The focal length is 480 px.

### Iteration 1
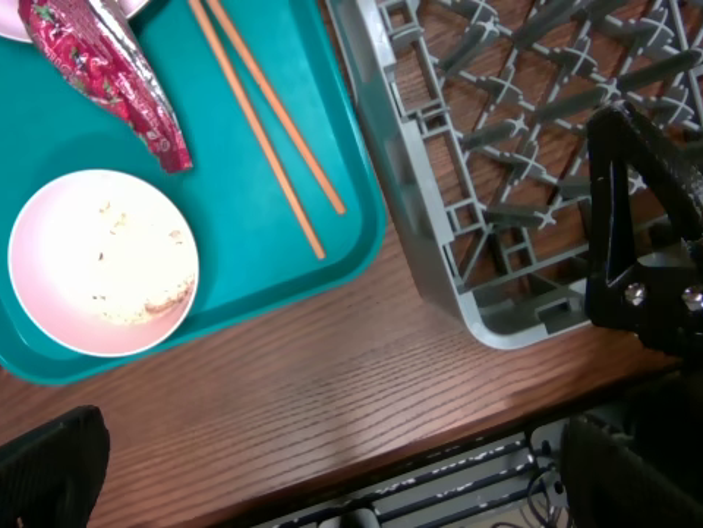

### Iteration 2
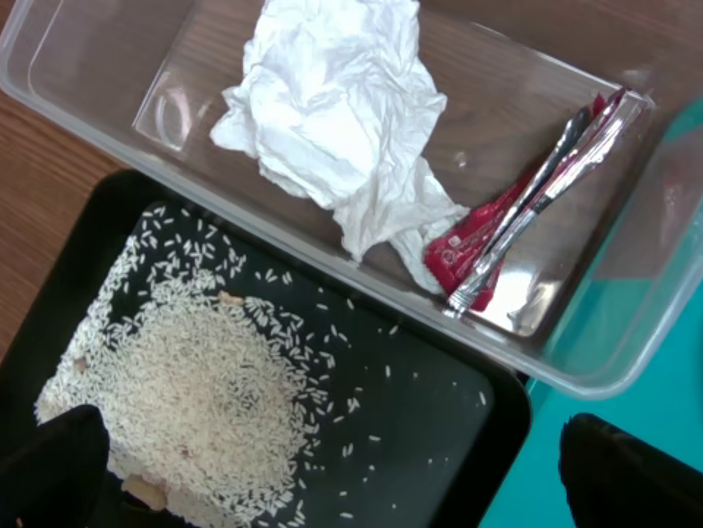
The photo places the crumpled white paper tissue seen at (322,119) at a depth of 268 mm.
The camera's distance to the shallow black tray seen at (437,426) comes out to 279 mm.
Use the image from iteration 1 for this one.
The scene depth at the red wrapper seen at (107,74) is 285 mm.

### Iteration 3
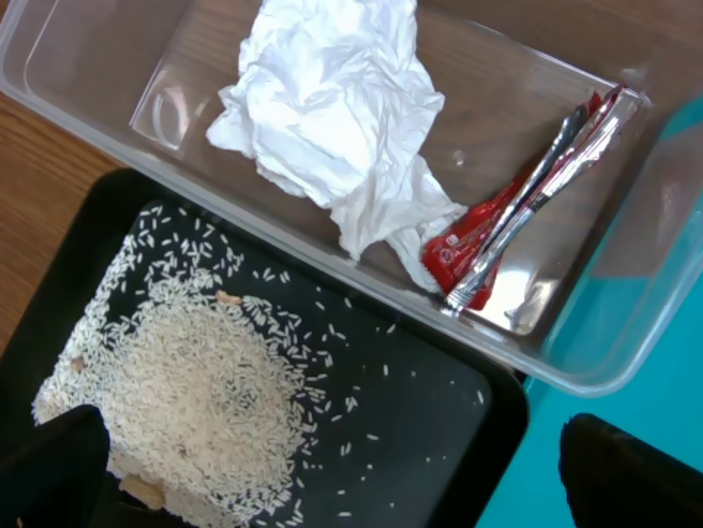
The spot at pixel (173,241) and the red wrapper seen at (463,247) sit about 181 mm from each other.
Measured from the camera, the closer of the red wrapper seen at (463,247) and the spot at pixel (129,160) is the spot at pixel (129,160).
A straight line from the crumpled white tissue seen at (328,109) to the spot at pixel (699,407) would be 264 mm long.
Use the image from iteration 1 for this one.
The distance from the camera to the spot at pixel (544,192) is 348 mm.
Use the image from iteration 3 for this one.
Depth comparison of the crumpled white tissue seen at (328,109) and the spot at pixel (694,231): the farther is the crumpled white tissue seen at (328,109).
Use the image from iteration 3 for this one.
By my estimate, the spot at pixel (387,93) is 261 mm from the camera.
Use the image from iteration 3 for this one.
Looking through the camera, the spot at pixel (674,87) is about 280 mm away.
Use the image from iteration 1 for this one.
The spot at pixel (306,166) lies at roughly 339 mm from the camera.
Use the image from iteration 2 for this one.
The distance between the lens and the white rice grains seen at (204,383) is 293 mm.
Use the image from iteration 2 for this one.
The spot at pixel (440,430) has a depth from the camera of 279 mm.
